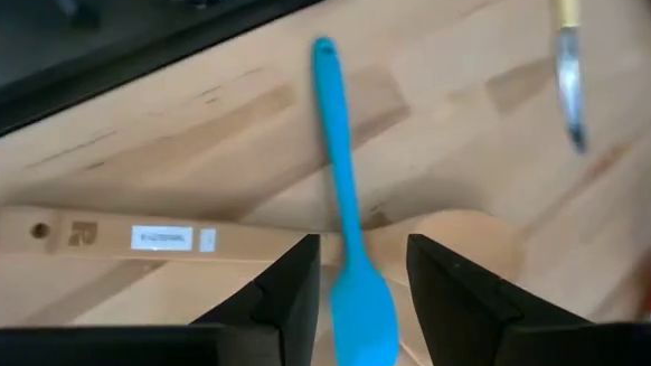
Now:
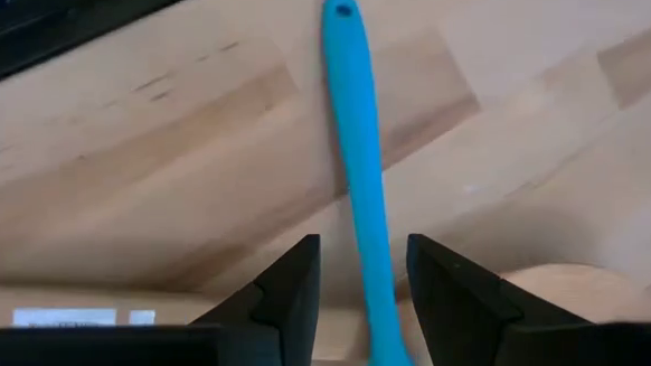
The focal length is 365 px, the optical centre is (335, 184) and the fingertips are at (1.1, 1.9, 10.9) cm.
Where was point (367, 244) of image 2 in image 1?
[344, 198]
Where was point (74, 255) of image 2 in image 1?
[161, 198]
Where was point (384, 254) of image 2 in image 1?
[353, 204]
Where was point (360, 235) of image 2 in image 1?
[340, 192]
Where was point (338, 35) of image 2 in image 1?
[323, 65]
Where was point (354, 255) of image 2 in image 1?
[334, 203]
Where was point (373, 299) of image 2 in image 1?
[347, 228]
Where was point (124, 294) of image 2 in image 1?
[195, 221]
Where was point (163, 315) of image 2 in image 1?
[220, 233]
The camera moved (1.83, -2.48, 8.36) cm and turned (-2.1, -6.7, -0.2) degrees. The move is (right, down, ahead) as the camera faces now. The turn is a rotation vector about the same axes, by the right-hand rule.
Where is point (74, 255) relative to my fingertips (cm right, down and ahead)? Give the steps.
Match in image 1: (161, 198)
Lens distortion: small
With the camera's turn undone = (161, 198) rotated by (2.1, 6.7, 0.2) degrees = (211, 184)
Shift in x = 211 - 74 = 137 px
Pixels from centre = 211 - 335 = -124 px
Depth = (focal length * move right - pixels from centre * move ahead) / shift = (365 * 1.83 - (-124) * 8.36) / 137 = (667.95 - (-1036.64)) / 137 = 1704.59 / 137 = 12.4 cm
Right of the camera ~ -9.0 cm
Down from the camera ~ 2.5 cm
Offset = (right, down, depth) - fingertips = (-9.0, 2.5, 12.4) - (1.1, 1.9, 10.9) = (-10.1, 0.6, 1.5) cm
Is that point where the fingertips would close? no
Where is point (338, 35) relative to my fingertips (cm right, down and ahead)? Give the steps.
Match in image 1: (323, 65)
Lens distortion: small
With the camera's turn undone = (323, 65) rotated by (2.1, 6.7, 0.2) degrees = (366, 50)
Shift in x = 366 - 338 = 28 px
Pixels from centre = 366 - 335 = 31 px
Depth = (focal length * move right - pixels from centre * move ahead) / shift = (365 * 1.83 - 31 * 8.36) / 28 = (667.95 - 259.16) / 28 = 408.79 / 28 = 14.6 cm
Right of the camera = (x - centre x) * depth / focal length = (338 - 335) * 14.6 / 365 = 0.1 cm
Down from the camera = (y - centre y) * depth / focal length = (35 - 184) * 14.6 / 365 = -6.0 cm
Offset = (right, down, depth) - fingertips = (0.1, -6.0, 14.6) - (1.1, 1.9, 10.9) = (-1.0, -7.9, 3.7) cm
Is that point where the fingertips would close? no
